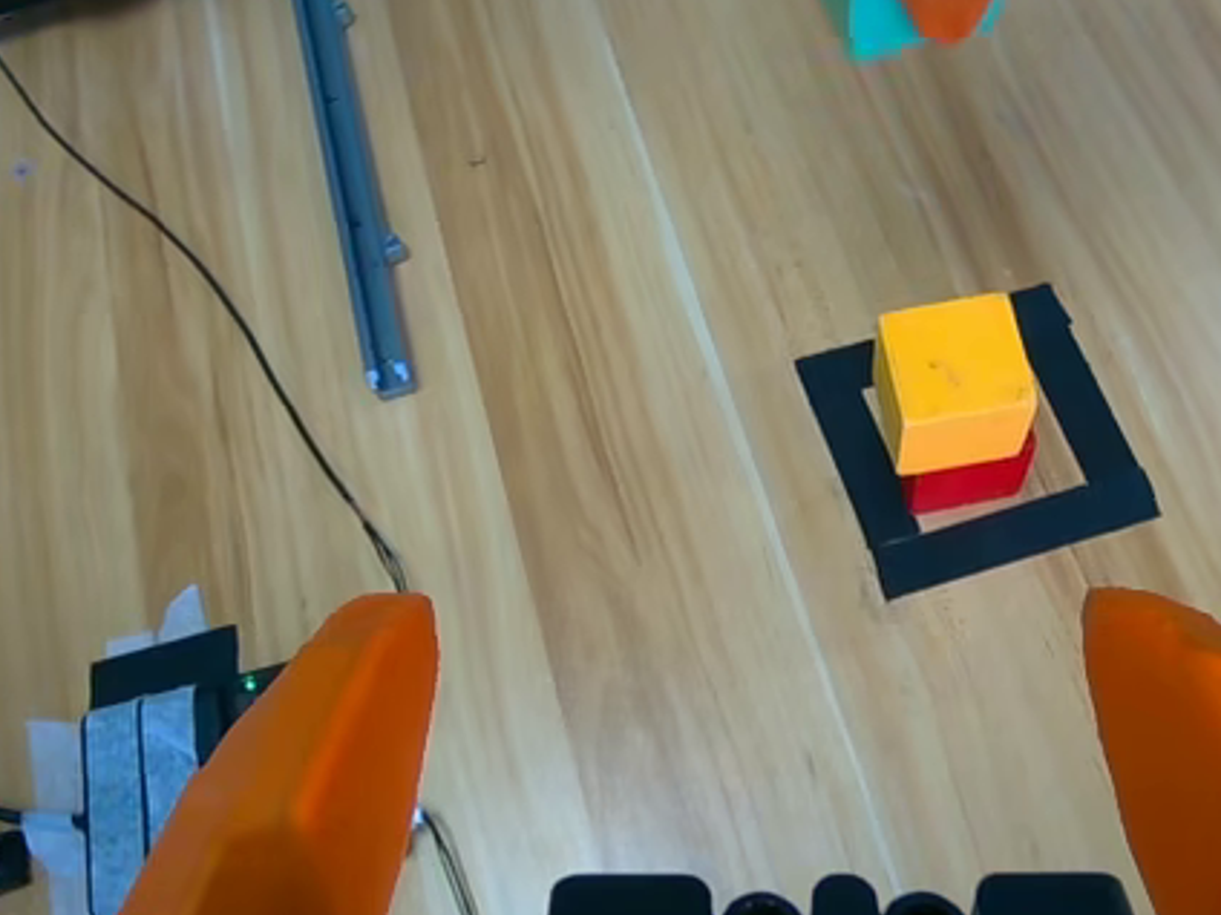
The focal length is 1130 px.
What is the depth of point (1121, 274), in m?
0.431
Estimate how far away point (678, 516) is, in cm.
41.4
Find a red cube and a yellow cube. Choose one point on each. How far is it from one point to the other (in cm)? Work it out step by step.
Red cube: at (977, 484), depth ≈ 38.8 cm
Yellow cube: at (957, 387), depth ≈ 33.3 cm
Difference across the image ≈ 3.1 cm
Depth difference = 38.8 - 33.3 = 5.5 cm
Straight-line distance = √(difference across the image² + depth difference²) = √(3.1² + 5.5²) = 6.3 cm
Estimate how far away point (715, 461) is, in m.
0.420
